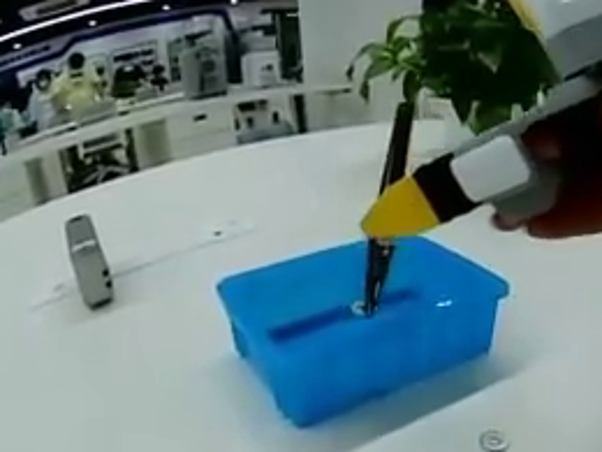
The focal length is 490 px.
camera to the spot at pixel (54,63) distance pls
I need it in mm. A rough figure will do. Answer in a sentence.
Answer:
It's about 4276 mm away.
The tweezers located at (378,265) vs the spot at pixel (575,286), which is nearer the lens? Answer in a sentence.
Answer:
The nearer one is the tweezers located at (378,265).
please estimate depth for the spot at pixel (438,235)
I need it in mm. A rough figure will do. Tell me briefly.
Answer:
About 518 mm from the camera.
